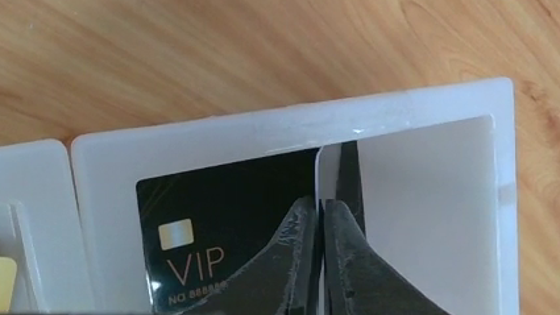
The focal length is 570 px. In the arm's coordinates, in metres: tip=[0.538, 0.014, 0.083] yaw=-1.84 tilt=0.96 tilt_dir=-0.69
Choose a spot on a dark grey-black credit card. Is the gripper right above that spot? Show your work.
Dark grey-black credit card: pixel (206, 222)
Where the gripper would land: (237, 189)
Offset right in the picture ≈ -0.011 m
Offset up in the picture ≈ -0.010 m
Picture right, in the arm's axes = (cos(yaw), sin(yaw)) = (cos(-1.84), sin(-1.84)) = (-0.266, -0.964)
Picture up, in the arm's axes = (-sin(yaw), cos(yaw)) = (0.964, -0.266)
Move = offset right * picture right + offset up * picture up = -0.011 * (-0.266, -0.964) + (-0.010) * (0.964, -0.266) = (-0.007, 0.013) m
Target = tip + move = (0.538, 0.014) + (-0.007, 0.013) = (0.531, 0.027) m
Distance to move = sqrt((-0.007)^2 + 0.013^2) = 0.015 m
Lined up (within 0.02 m)? 0.015 < 0.02, so yes
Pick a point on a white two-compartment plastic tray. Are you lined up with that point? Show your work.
White two-compartment plastic tray: pixel (283, 121)
Where the gripper would land: (237, 189)
Offset right in the picture ≈ -0.015 m, after correcting for the viewing angle (in raw pixels, the point is right of the landing spot)
Offset up in the picture ≈ 0.024 m
Picture right, in the arm's axes = (cos(yaw), sin(yaw)) = (cos(-1.84), sin(-1.84)) = (-0.266, -0.964)
Picture up, in the arm's axes = (-sin(yaw), cos(yaw)) = (0.964, -0.266)
Move = offset right * picture right + offset up * picture up = -0.015 * (-0.266, -0.964) + 0.024 * (0.964, -0.266) = (0.027, 0.008) m
Target = tip + move = (0.538, 0.014) + (0.027, 0.008) = (0.565, 0.022) m
Distance to move = sqrt(0.027^2 + 0.008^2) = 0.028 m
Lined up (within 0.02 m)? 0.028 >= 0.02, so no
